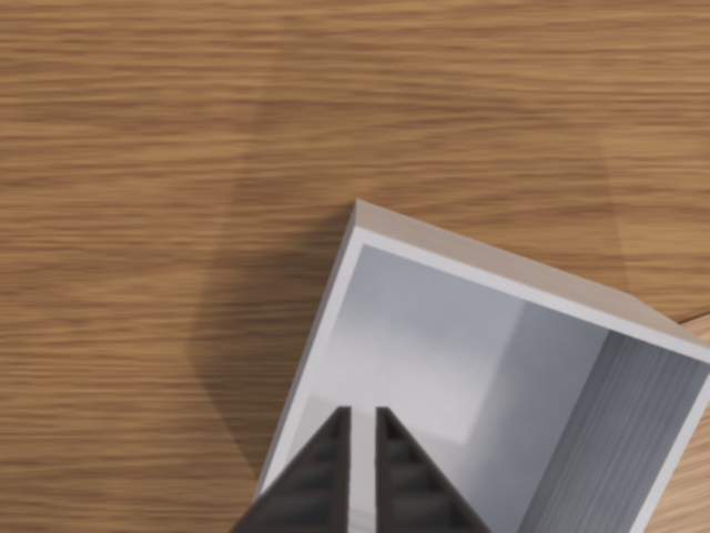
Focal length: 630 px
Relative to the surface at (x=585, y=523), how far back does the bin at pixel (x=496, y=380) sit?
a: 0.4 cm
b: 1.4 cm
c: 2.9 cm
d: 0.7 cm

c

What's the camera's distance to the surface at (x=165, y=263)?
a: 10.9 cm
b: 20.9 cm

b

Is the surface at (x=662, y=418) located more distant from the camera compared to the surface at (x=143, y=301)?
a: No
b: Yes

a

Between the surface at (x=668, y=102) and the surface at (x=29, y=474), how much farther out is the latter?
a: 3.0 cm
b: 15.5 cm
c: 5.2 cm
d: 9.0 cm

a

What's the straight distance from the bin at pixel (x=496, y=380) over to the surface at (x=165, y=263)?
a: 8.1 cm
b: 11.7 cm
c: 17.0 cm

b

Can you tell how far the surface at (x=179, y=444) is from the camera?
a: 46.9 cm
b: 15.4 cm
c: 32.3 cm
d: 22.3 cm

d

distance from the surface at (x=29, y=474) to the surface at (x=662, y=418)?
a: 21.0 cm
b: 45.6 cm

a

